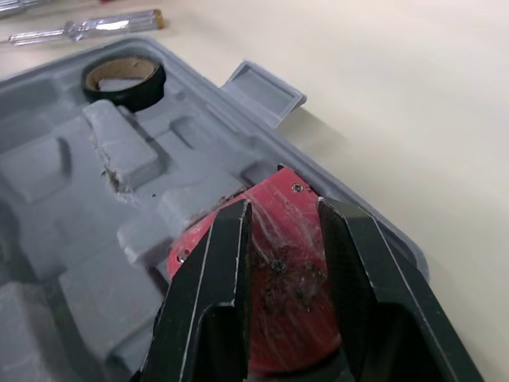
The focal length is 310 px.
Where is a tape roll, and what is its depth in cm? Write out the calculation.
Pixel: (144, 71)
Opposite edges: (82, 76), (163, 87)
Apparent size = sqrt((163 - 82)^2 + (87 - 76)^2) = 82 px
Real size ≈ 4.4 cm
Distance = focal length * real size / apparent size = 310 * 4.4 / 82 = 16.6 cm
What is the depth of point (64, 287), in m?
0.103
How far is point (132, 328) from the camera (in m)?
0.096
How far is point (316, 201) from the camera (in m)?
0.107
